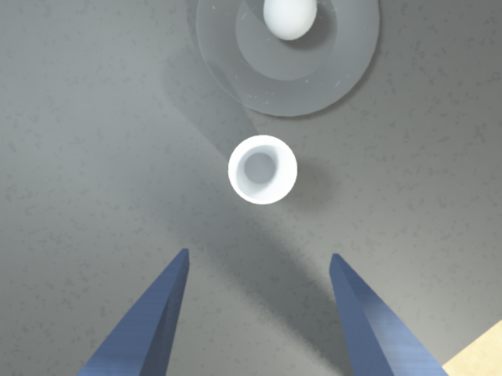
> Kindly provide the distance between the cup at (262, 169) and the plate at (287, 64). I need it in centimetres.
~15.1 centimeters
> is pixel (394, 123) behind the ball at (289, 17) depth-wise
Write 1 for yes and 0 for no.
1
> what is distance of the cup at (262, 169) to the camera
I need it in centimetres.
~41.0 centimeters
